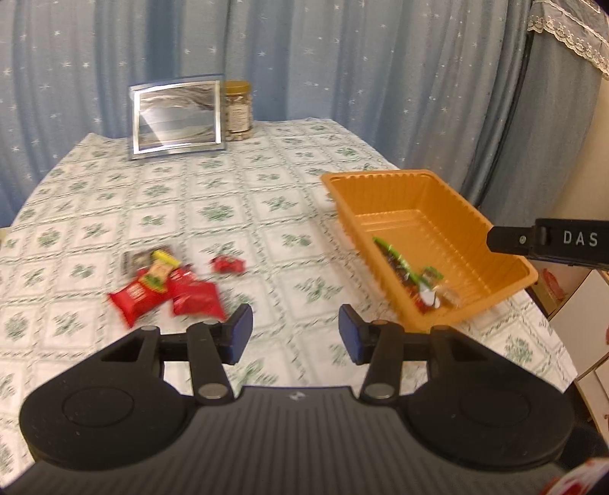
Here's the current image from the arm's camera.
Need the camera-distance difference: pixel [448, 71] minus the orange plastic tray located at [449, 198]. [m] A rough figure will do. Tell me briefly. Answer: Estimated 0.49 m.
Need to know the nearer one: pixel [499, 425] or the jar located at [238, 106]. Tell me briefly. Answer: Going with pixel [499, 425].
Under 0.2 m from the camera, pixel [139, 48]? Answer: no
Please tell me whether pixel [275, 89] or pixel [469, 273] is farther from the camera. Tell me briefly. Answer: Farther: pixel [275, 89]
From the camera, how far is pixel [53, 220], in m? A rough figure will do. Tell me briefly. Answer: About 0.37 m from the camera.
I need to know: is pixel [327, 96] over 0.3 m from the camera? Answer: yes
